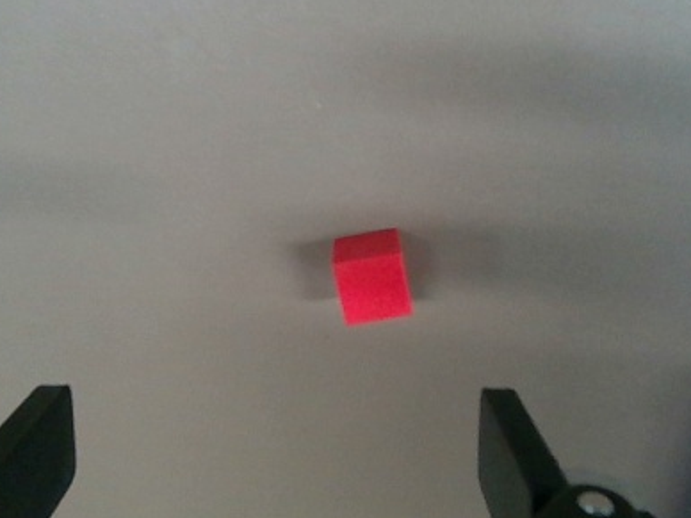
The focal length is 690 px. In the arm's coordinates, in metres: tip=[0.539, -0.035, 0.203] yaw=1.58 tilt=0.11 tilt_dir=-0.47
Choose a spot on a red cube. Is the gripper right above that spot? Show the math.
Red cube: at (369, 260)
Going straight down, the gripper lands at: (321, 218)
Gap right in the picture ≈ 0.025 m
Gap up in the picture ≈ -0.015 m
Picture right, in the arm's axes = (cos(yaw), sin(yaw)) = (cos(1.58), sin(1.58)) = (-0.009, 1.000)
Picture up, in the arm's axes = (-sin(yaw), cos(yaw)) = (-1.000, -0.009)
Move = gap right · picture right + gap up · picture up = 0.025 · (-0.009, 1.000) + (-0.015) · (-1.000, -0.009) = (0.015, 0.025) m
New position = tip + move = (0.539, -0.035) + (0.015, 0.025) = (0.554, -0.010) m
Distance to move = √(0.015² + 0.025²) = 0.029 m
Lined up (within 0.02 m)? 0.029 ≥ 0.02, so no
